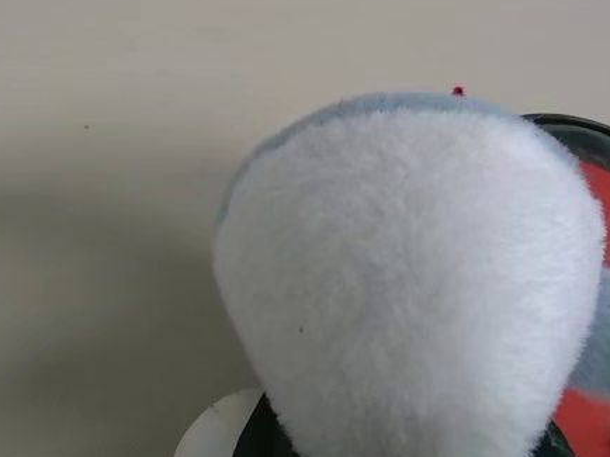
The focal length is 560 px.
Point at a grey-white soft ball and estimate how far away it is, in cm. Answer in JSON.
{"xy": [411, 343], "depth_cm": 5.7}
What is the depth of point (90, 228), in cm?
15.9
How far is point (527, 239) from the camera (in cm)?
5.9
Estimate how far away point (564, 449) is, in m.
0.065
